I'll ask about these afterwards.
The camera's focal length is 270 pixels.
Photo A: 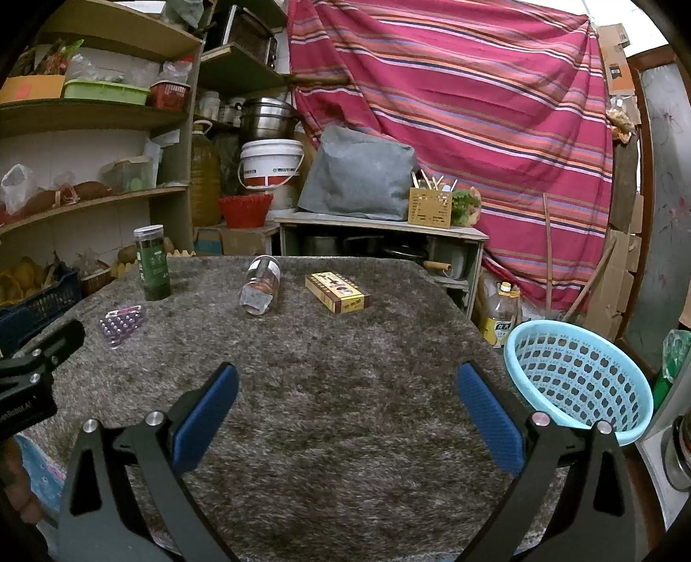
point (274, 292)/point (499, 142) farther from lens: point (499, 142)
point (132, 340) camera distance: 0.269 m
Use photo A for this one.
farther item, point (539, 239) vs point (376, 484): point (539, 239)
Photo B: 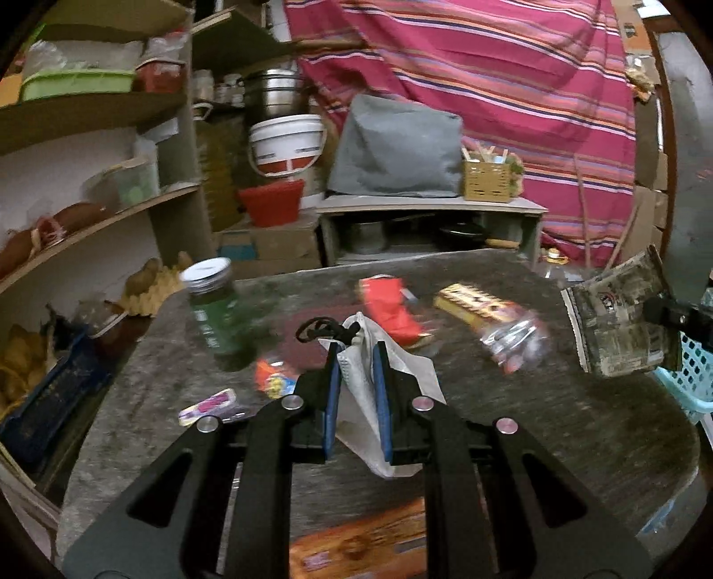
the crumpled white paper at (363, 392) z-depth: 0.107 m
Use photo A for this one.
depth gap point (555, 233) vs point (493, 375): 0.867 m
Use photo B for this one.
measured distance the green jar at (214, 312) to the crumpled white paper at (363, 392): 0.224 m
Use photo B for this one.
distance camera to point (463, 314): 0.351 m
